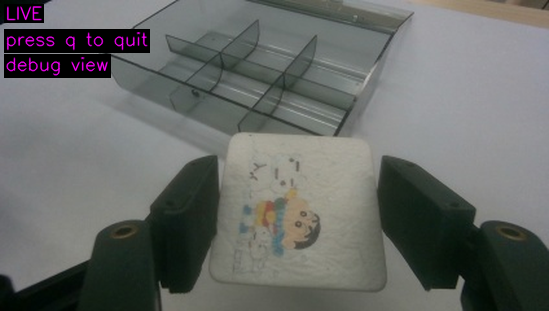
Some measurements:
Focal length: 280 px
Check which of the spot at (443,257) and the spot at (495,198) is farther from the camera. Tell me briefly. The spot at (495,198), I'd say.
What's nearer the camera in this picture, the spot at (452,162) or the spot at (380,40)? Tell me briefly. The spot at (452,162), by the look of it.
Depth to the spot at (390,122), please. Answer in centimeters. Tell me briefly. That's 21 cm.
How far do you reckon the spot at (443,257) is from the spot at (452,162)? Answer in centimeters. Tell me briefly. roughly 15 cm
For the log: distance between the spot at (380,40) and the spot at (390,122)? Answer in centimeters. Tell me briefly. 7 cm or so.
